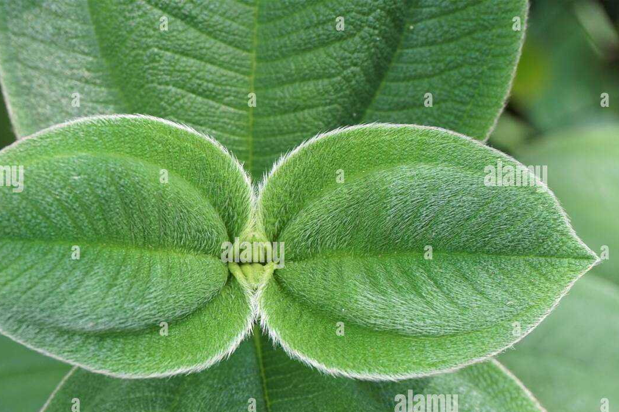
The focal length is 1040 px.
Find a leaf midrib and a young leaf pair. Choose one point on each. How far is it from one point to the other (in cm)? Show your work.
Leaf midrib: pixel (435, 253), depth ≈ 16.8 cm
Young leaf pair: pixel (330, 220), depth ≈ 17.1 cm
Difference across the image ≈ 1.8 cm
Depth difference = 17.1 − 16.8 = 0.3 cm
Distance = √(difference across the image² + depth difference²) = √(1.8² + 0.3²) = 1.8 cm
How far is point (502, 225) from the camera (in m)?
0.16
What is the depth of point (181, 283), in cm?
16.8
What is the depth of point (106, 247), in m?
0.17
